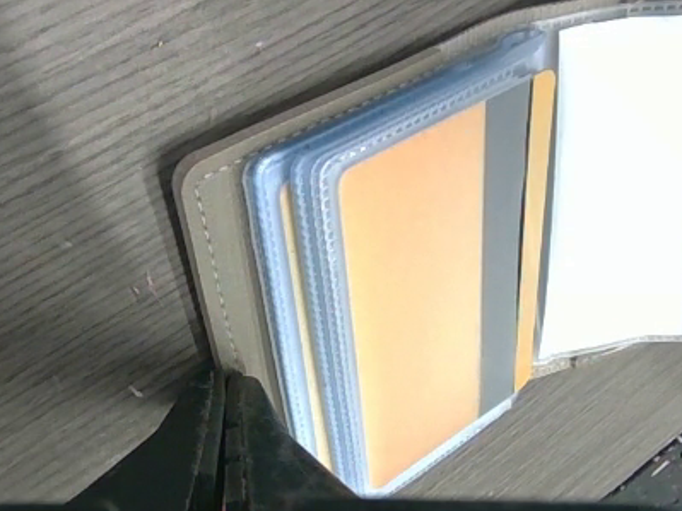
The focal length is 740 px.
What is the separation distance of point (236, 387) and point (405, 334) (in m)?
0.042

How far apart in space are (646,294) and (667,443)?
0.140 m

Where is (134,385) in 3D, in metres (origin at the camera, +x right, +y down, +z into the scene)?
(-0.039, 0.025, 0.136)

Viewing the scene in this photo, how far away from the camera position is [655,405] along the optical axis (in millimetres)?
289

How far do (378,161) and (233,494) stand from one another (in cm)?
6.9

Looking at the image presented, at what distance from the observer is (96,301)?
0.124 m

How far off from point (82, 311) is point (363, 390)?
6.3 cm

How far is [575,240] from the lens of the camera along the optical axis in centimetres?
18.2

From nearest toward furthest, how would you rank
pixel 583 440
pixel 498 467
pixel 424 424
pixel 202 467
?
pixel 202 467 → pixel 424 424 → pixel 498 467 → pixel 583 440

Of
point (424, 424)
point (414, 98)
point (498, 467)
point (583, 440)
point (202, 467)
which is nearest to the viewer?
point (202, 467)

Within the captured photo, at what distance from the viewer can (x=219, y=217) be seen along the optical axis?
0.129m

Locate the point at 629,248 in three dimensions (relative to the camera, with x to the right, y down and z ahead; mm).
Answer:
(69, -1, 191)

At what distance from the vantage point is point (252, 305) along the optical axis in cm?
14.0

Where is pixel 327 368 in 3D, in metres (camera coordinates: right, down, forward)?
(-0.003, 0.023, 0.150)

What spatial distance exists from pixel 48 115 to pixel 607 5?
116mm

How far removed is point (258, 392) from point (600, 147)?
0.095 meters

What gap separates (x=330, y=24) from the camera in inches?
5.17

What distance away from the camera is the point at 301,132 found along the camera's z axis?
132mm

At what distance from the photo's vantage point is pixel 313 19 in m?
0.129

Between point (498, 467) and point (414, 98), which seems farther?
point (498, 467)

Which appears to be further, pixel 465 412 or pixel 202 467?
pixel 465 412

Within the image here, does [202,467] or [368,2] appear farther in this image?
[368,2]

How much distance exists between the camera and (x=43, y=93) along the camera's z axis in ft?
0.343
